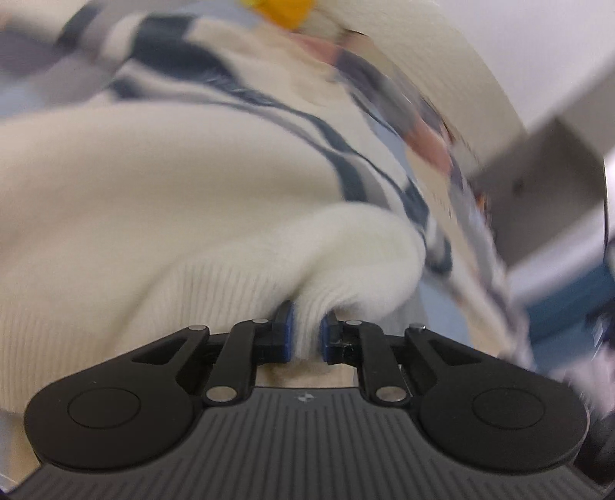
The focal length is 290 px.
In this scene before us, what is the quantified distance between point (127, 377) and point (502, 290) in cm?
96.8

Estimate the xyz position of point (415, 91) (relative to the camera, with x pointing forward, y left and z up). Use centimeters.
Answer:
(98.8, -42.0, 59.4)

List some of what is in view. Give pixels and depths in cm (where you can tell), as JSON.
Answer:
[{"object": "cream knit sweater", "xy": [165, 200]}, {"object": "grey beam", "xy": [546, 169], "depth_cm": 127.1}]

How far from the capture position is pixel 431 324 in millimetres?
361

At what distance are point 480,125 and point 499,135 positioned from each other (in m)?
0.148

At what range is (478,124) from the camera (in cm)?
112.5

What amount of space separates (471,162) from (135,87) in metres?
1.477

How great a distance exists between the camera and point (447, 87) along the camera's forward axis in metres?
1.015

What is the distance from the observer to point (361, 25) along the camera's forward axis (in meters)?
0.857

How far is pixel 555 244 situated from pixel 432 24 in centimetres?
126.1

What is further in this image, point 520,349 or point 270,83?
point 520,349

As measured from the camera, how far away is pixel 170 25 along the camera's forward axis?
0.286 meters

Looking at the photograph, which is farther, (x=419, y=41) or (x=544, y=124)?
(x=544, y=124)

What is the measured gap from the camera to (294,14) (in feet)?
2.407

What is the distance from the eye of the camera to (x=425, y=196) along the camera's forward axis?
71.0 cm

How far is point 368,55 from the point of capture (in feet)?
2.780

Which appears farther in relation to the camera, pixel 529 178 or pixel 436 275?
pixel 529 178

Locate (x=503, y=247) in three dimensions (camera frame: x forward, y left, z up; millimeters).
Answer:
(1385, -1104, -35)
